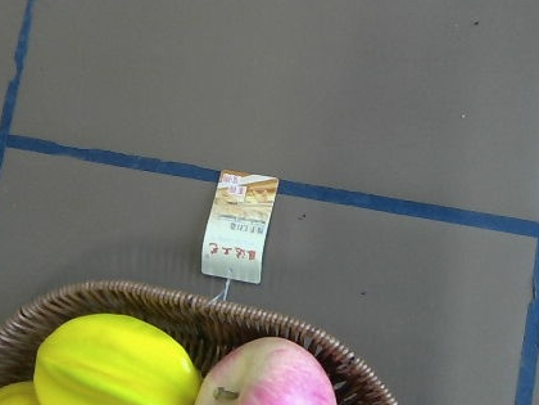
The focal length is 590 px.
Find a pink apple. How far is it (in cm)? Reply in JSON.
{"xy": [270, 388], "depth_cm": 31.1}
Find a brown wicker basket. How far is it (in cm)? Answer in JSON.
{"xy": [207, 327], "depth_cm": 37.7}
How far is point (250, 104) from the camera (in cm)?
41.9
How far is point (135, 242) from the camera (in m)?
0.421
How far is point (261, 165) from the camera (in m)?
0.412
